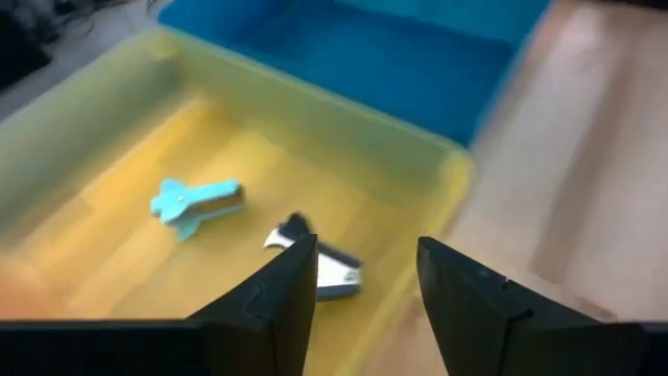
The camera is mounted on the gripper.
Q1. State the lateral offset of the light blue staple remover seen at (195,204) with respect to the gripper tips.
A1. Left: 9.7cm

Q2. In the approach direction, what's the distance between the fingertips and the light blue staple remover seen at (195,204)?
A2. Approximately 9.6cm

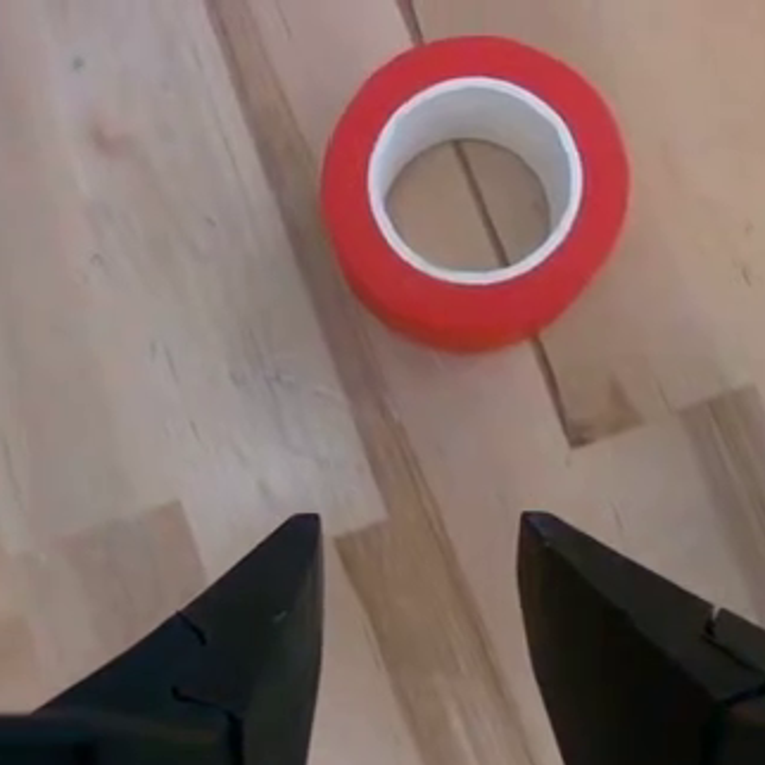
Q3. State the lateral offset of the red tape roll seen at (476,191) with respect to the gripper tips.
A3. Right: 1.5cm

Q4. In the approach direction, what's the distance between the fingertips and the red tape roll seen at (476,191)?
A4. Approximately 9.2cm

